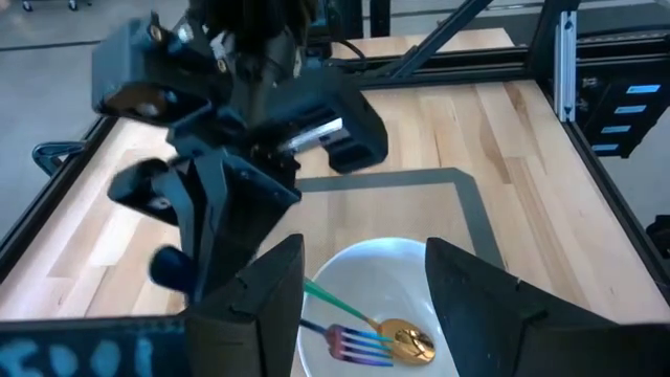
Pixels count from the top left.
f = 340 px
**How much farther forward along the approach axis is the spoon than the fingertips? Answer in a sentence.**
The forward offset of the spoon from the gripper's fingertips along the approach axis is 0.13 meters.

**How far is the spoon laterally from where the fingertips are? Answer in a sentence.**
The lateral move that lines the hand up with the spoon is 0.06 meters to the right.

